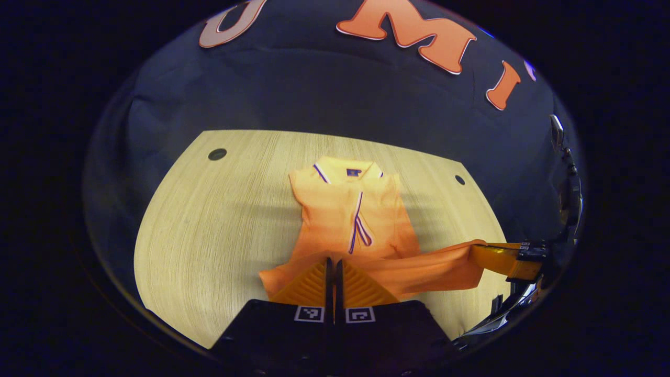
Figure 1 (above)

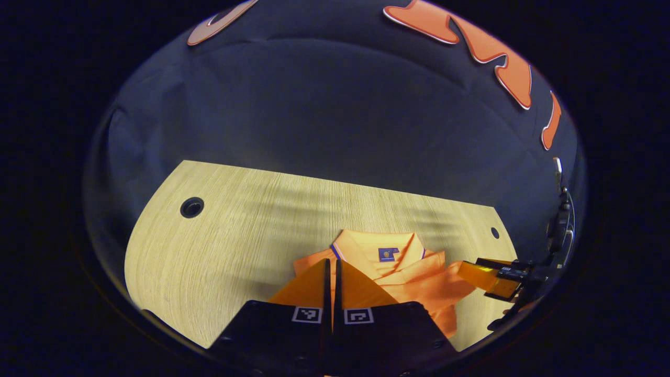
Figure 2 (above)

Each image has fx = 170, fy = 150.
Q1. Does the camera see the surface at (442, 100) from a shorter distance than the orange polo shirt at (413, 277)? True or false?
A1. true

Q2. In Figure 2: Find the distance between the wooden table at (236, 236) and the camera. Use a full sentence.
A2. The picture puts the wooden table at (236, 236) at a depth of 242 mm.

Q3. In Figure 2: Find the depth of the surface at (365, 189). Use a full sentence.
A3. The distance from the camera to the surface at (365, 189) is 401 mm.

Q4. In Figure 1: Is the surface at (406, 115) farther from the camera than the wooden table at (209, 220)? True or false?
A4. true

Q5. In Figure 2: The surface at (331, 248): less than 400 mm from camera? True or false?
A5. true

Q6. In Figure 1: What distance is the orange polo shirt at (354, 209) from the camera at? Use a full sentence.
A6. From where the picture was taken, the orange polo shirt at (354, 209) is about 343 mm away.

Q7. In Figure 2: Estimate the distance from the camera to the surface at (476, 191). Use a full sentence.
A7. Seen from the camera, the surface at (476, 191) lies at a depth of 401 mm.

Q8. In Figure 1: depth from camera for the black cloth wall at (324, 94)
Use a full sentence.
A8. The black cloth wall at (324, 94) lies at roughly 393 mm from the camera.

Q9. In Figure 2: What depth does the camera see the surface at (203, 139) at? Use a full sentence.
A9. The depth of the surface at (203, 139) is 269 mm.

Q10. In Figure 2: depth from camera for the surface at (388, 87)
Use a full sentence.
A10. The picture puts the surface at (388, 87) at a depth of 196 mm.

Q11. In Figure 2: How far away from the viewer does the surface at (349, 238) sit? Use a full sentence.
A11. From the lens, the surface at (349, 238) is about 280 mm away.

